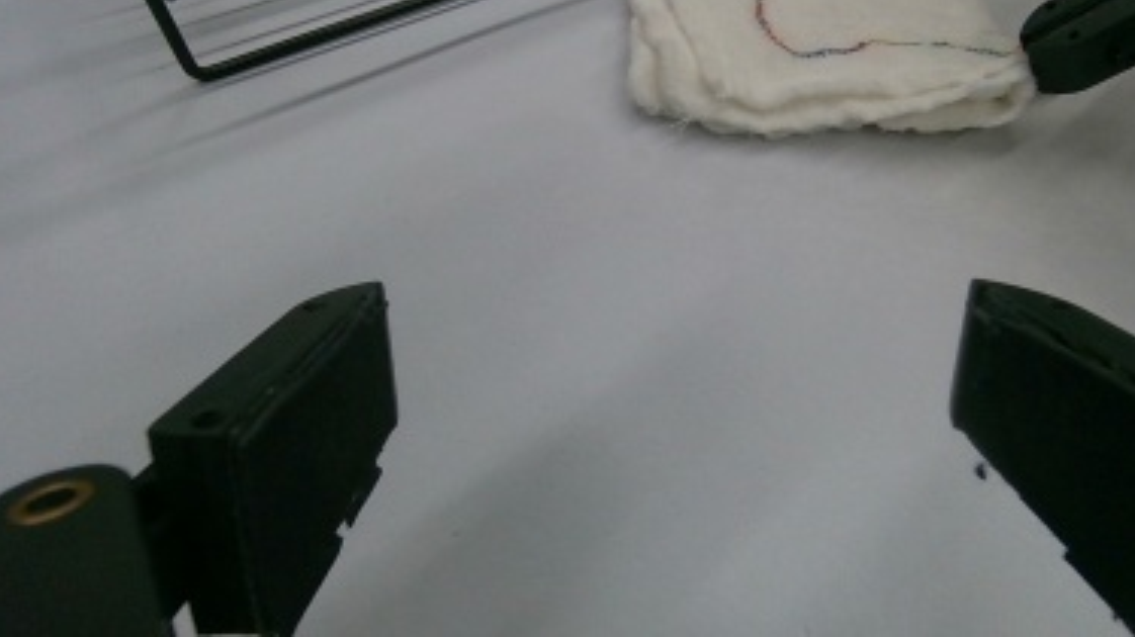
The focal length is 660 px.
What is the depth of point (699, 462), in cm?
14.8
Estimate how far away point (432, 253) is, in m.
0.175
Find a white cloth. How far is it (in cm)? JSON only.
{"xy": [811, 25], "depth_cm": 22.8}
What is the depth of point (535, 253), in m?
0.178
